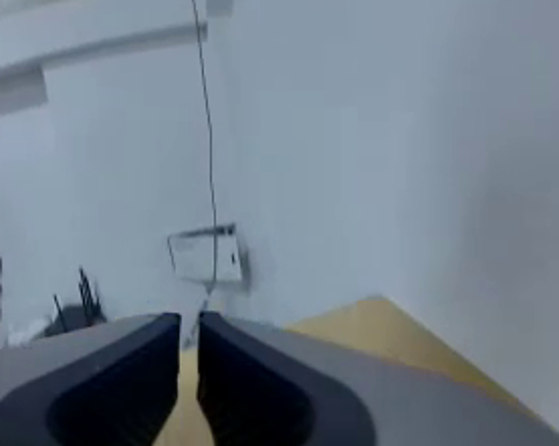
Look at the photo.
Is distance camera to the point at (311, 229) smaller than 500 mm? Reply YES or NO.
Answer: NO
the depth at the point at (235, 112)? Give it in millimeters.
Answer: 1131 mm
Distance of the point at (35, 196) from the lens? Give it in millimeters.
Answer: 1008 mm
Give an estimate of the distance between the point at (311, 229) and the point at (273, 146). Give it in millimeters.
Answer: 285 mm
